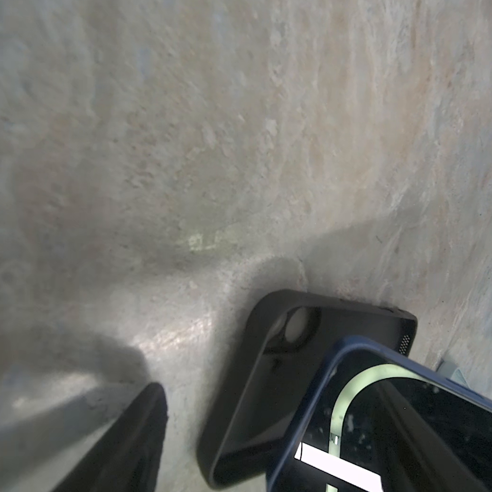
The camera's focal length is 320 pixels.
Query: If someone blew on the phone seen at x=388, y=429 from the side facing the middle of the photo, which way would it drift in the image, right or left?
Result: right
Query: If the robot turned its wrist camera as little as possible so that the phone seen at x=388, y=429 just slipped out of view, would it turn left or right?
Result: left
